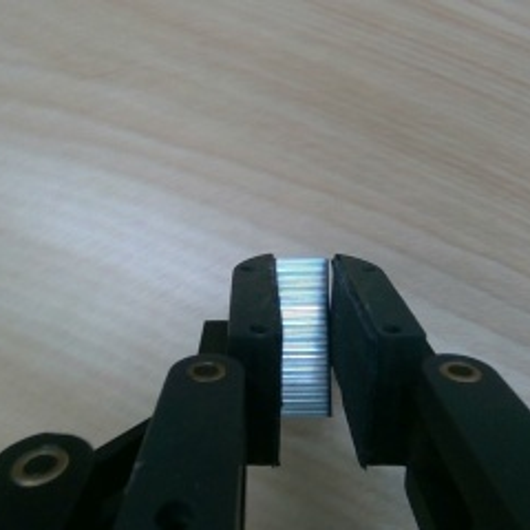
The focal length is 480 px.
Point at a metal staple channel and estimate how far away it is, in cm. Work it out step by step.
Position in the image: (299, 270)
Opposite edges: (302, 259), (305, 415)
Size in pixels = √((305 - 302)² + (415 - 259)²) = 156 px
True size ≈ 3.4 cm
Depth = focal length × true size / size in pixels = 480 × 3.4 / 156 = 10.5 cm
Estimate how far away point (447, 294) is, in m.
0.129
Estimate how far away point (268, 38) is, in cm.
16.0
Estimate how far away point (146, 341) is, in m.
0.129
